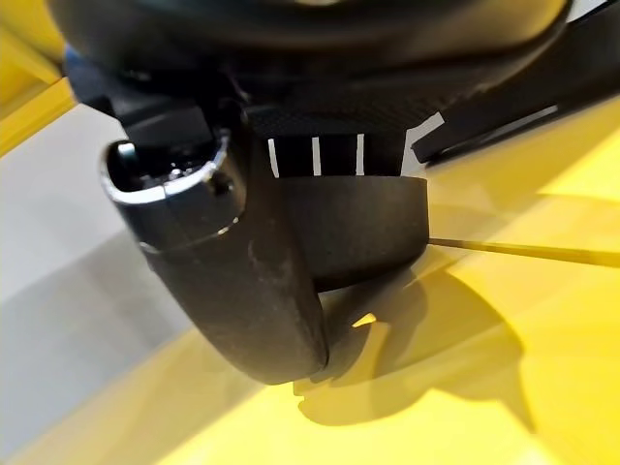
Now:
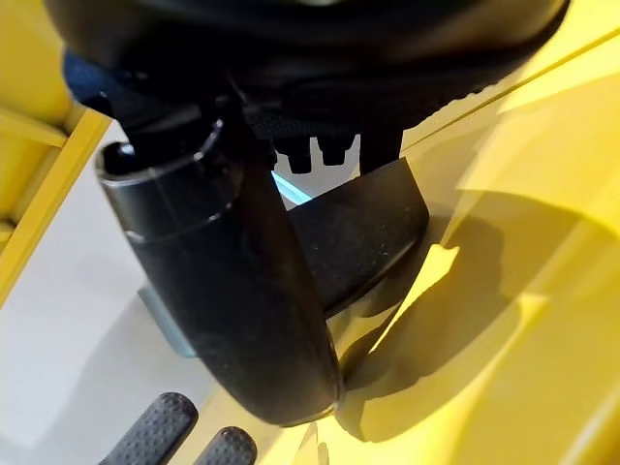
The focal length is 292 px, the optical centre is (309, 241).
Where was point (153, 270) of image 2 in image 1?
on the gripper
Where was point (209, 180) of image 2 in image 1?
on the gripper
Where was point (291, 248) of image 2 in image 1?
on the gripper
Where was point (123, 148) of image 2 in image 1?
on the gripper
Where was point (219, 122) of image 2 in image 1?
on the gripper
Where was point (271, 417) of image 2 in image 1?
on the gripper
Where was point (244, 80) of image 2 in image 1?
on the gripper
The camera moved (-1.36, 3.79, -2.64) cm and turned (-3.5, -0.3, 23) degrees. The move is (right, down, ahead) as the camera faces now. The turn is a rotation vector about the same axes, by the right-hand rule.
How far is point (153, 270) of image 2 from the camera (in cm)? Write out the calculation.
In image 1: it moves with the camera, so can't triangulate
Depth by eye: about 6.0 cm
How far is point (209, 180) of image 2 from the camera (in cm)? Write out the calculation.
In image 1: it moves with the camera, so can't triangulate
Depth by eye: about 5.1 cm
